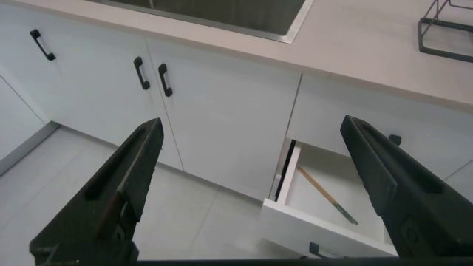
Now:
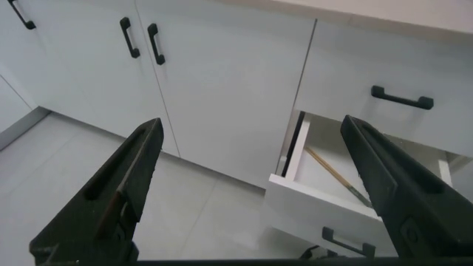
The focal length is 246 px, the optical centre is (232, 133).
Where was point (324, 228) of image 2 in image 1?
[311, 243]
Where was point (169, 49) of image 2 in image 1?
[176, 85]
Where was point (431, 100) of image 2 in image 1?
[400, 137]
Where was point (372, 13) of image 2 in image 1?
[348, 72]
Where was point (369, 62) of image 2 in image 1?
[348, 106]
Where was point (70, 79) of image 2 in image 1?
[83, 101]
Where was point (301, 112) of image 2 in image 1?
[293, 140]
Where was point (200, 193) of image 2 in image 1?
[202, 204]
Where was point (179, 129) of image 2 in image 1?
[183, 148]
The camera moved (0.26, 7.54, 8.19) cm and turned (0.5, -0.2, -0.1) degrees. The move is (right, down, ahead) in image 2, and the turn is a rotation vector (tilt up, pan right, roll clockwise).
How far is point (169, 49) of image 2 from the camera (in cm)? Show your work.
In image 1: (176, 85)
Lens distortion: small
Corrected for the turn = (176, 85) rotated by (-0.5, 0.2, 0.1) degrees = (177, 87)
Disparity in y = 87 - 49 = 38 px
Pixels from centre = 87 - 133 = -46 px
Depth = (focal length × move down - pixels from centre × move ahead) / disparity = (246 × 7.54 - (-46) × 8.19) / 38 = (1854.84 - (-376.74)) / 38 = 2231.58 / 38 = 58.7 cm
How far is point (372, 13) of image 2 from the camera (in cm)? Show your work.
In image 1: (348, 72)
Lens distortion: small
Corrected for the turn = (348, 72) rotated by (-0.5, 0.2, 0.1) degrees = (349, 74)
Disparity in y = 74 - 13 = 61 px
Pixels from centre = 74 - 133 = -59 px
Depth = (focal length × move down - pixels from centre × move ahead) / disparity = (246 × 7.54 - (-59) × 8.19) / 61 = (1854.84 - (-483.21)) / 61 = 2338.05 / 61 = 38.3 cm
